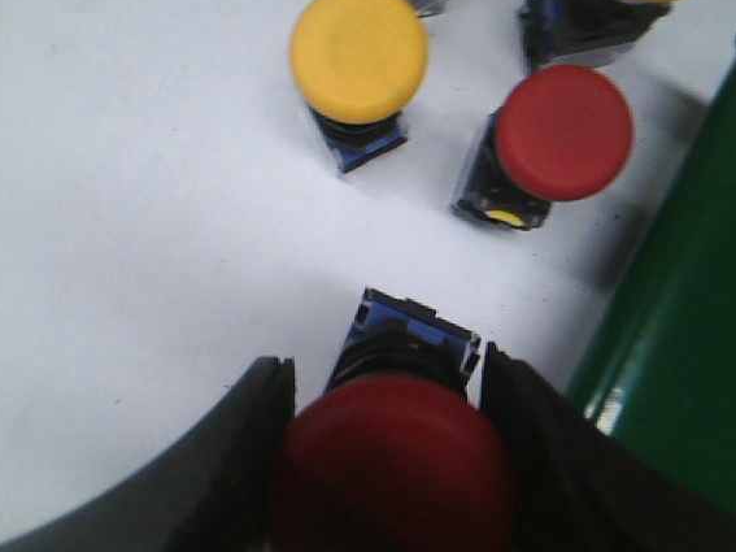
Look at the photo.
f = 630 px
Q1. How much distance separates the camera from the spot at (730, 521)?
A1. 0.069 metres.

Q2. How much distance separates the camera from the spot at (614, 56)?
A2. 0.240 metres.

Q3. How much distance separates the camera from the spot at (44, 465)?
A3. 0.236 metres.

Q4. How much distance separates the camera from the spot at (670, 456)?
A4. 0.176 metres.

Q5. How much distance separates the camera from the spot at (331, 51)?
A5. 0.171 metres.

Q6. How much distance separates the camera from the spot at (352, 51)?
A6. 0.171 metres.

